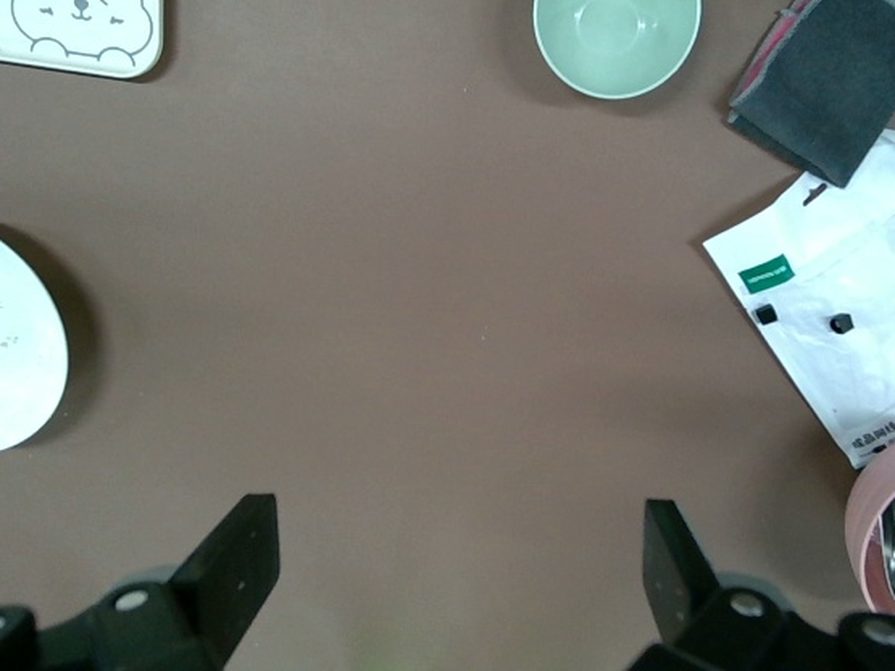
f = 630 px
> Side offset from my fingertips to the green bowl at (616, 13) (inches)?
3.9 right
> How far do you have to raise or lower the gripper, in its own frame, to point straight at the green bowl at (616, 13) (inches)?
9.2 up
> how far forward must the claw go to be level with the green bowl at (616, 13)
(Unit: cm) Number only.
35.0
